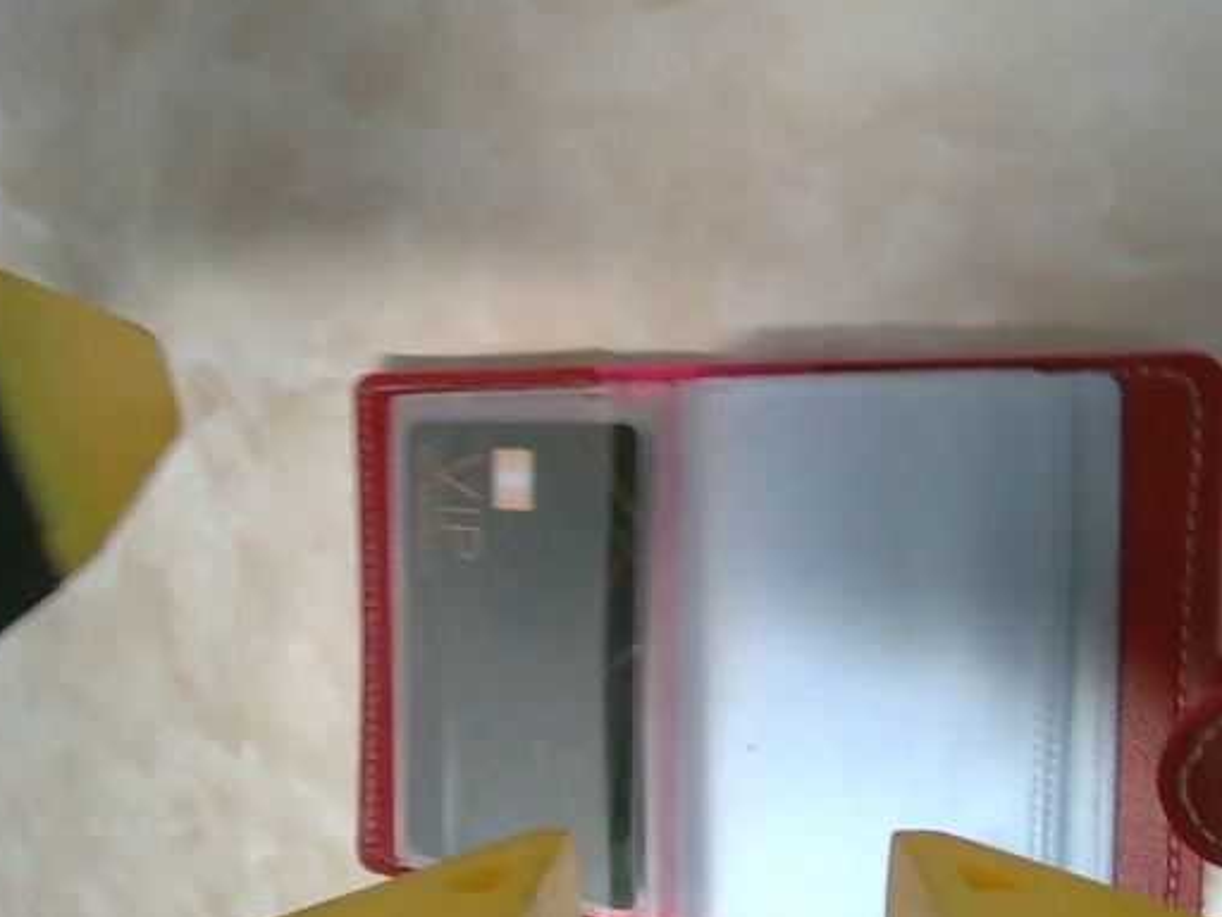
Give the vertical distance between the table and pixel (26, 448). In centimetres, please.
8.8
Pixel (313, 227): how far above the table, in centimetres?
0.0
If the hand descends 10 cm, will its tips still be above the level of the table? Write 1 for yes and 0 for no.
0.
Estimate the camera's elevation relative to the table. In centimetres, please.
14.4
